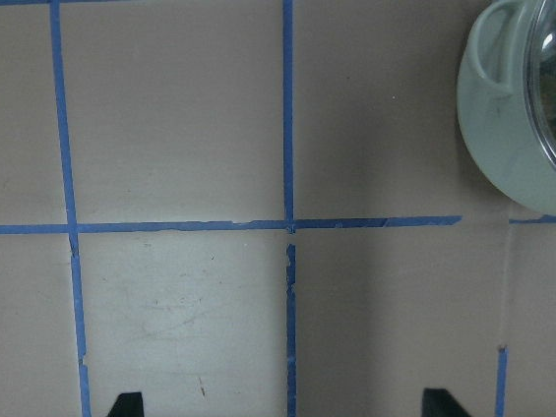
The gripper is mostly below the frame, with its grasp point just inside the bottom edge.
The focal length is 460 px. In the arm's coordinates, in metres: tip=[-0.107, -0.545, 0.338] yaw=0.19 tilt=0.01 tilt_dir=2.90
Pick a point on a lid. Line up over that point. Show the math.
Lid: at (541, 64)
Going straight down, the gripper lands at: (260, 256)
Error right in the image ≈ 0.223 m
Error up in the image ≈ 0.168 m
Image right, in the arm's axes = (cos(yaw), sin(yaw)) = (cos(0.19), sin(0.19)) = (0.982, 0.189)
Image up, in the arm's axes = (-sin(yaw), cos(yaw)) = (-0.189, 0.982)
Move = error right × image right + error up × image up = 0.223 × (0.982, 0.189) + 0.168 × (-0.189, 0.982) = (0.187, 0.207) m
Goal = tip + move = (-0.107, -0.545) + (0.187, 0.207) = (0.080, -0.338) m
Length of the move = √(0.187² + 0.207²) = 0.279 m
Lined up already (within 0.02 m)? 0.279 ≥ 0.02, so no
